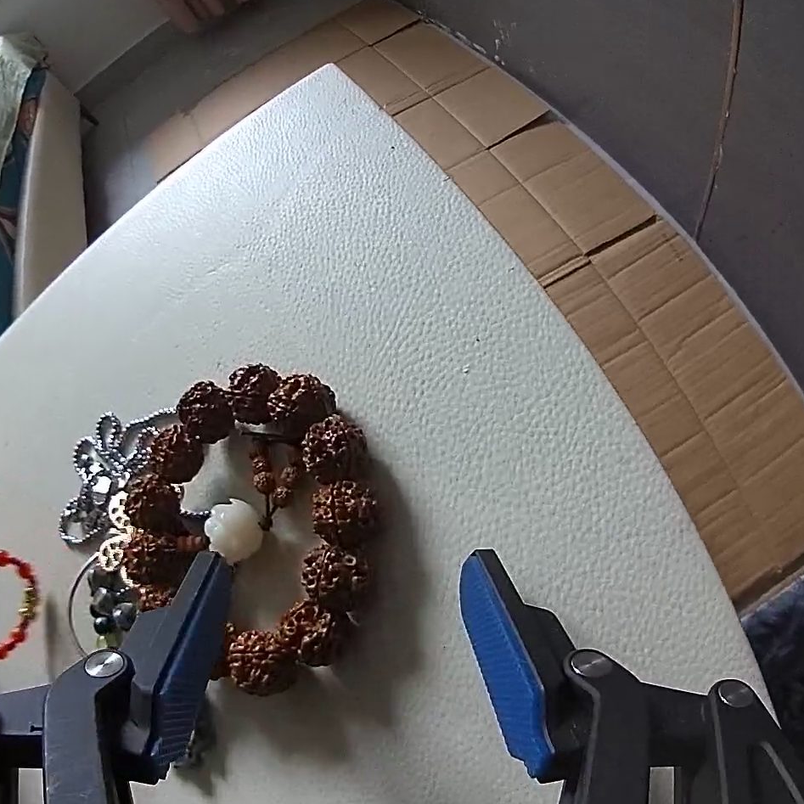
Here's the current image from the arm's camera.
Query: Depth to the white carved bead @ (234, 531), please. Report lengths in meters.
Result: 0.15 meters or so.
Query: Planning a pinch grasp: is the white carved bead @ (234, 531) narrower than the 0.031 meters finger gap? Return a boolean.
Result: true
